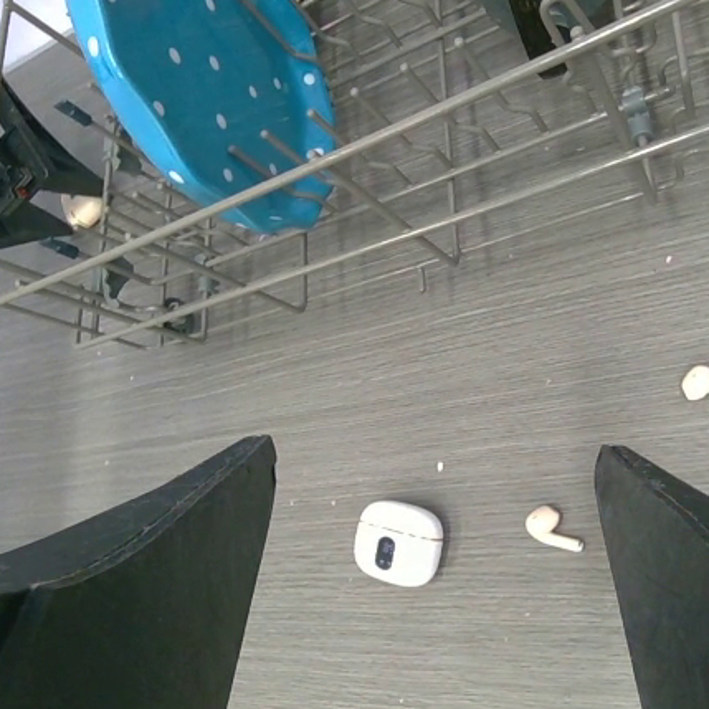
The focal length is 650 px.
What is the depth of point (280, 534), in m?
0.431
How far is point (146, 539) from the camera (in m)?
0.090
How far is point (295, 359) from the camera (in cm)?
45.5
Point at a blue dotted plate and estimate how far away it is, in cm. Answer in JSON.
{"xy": [194, 73], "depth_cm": 31.4}
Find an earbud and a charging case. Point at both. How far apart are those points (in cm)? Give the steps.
Earbud: pixel (542, 523), depth ≈ 33.7 cm
Charging case: pixel (399, 539), depth ≈ 36.1 cm
Gap in the image plane ≈ 7.8 cm
Depth gap = 36.1 − 33.7 = 2.4 cm
Total distance = √(gap in the image plane² + depth gap²) = √(7.8² + 2.4²) = 8.2 cm
